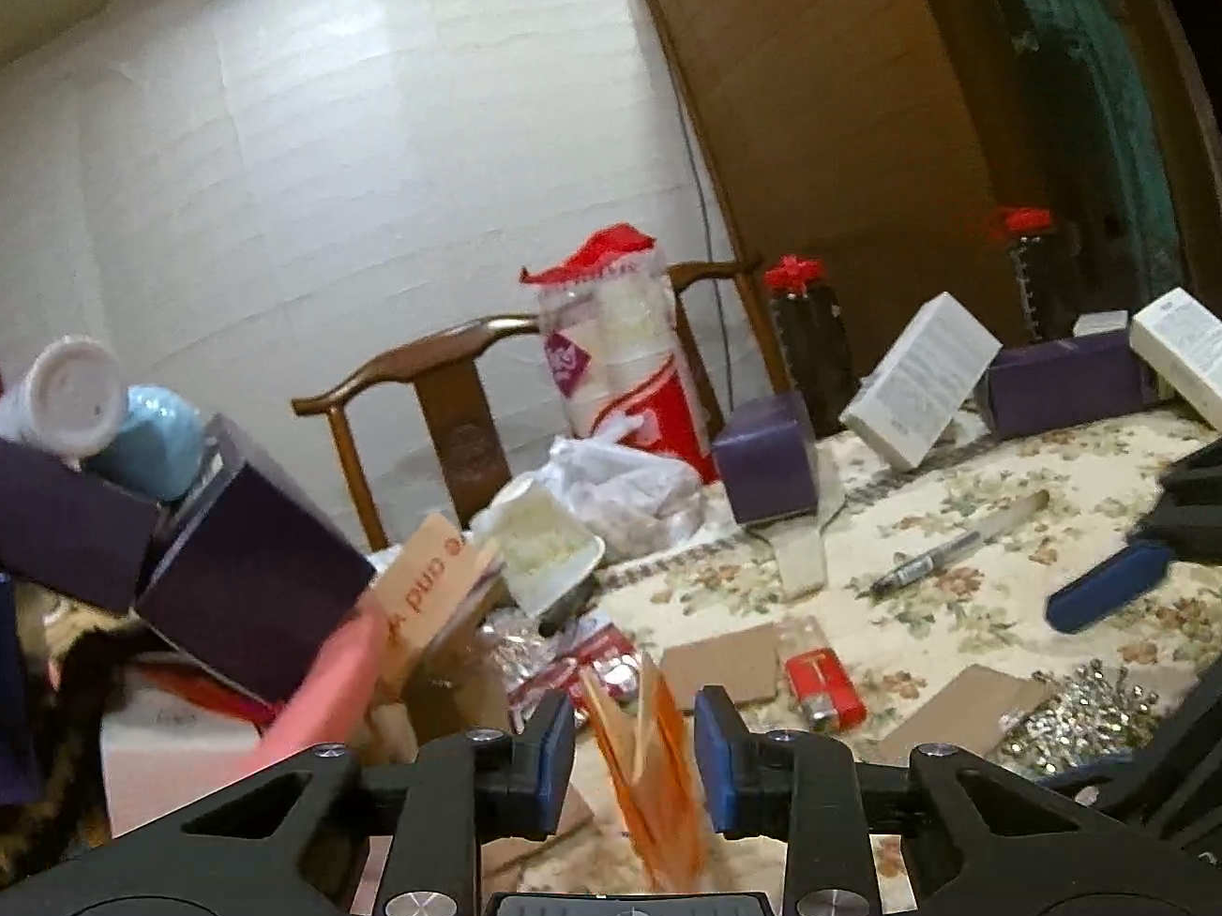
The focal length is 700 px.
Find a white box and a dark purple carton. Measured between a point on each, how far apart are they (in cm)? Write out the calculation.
White box: at (164, 750), depth ≈ 15.1 cm
Dark purple carton: at (763, 454), depth ≈ 43.7 cm
Gap in the image plane ≈ 23.6 cm
Depth gap = 43.7 − 15.1 = 28.6 cm
Straight-line distance = √(gap in the image plane² + depth gap²) = √(23.6² + 28.6²) = 37.1 cm
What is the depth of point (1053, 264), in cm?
65.5
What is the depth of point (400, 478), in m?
1.447
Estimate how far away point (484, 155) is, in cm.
135.5
